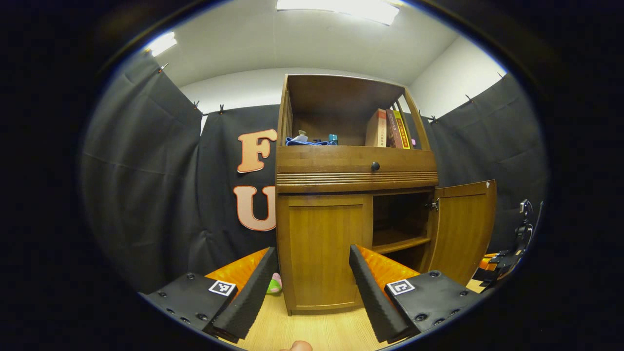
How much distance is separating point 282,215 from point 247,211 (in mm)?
588

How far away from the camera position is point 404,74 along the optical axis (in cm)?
154.4

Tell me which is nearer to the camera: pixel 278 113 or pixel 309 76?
pixel 309 76

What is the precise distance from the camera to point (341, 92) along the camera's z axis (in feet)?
2.263

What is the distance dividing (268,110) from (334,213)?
3.330 ft

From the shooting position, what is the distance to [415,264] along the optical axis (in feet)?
1.523

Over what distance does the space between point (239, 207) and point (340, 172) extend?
2.448 ft

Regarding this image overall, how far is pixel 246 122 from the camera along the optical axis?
1.024 meters

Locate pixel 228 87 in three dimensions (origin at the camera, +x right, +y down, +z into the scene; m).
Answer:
(-1.052, -1.289, 1.479)

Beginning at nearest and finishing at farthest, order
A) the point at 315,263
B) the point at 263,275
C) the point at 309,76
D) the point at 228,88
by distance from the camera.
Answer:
the point at 263,275
the point at 315,263
the point at 309,76
the point at 228,88

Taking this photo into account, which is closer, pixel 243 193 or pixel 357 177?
pixel 357 177

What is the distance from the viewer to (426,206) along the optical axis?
1.556ft

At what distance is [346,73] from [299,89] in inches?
66.31

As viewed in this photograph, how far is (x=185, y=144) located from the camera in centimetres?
76.0

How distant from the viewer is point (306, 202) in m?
0.423

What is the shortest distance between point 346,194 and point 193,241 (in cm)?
91.9

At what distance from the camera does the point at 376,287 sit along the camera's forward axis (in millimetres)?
70

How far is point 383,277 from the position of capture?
0.080 m

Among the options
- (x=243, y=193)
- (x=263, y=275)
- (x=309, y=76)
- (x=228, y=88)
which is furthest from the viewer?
(x=228, y=88)

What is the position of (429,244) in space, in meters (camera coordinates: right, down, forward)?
(0.453, 0.293, 0.413)

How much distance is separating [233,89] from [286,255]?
2.050 metres

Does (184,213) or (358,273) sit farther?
(184,213)

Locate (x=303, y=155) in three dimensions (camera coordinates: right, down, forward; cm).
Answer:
(-2.0, -7.1, 44.4)
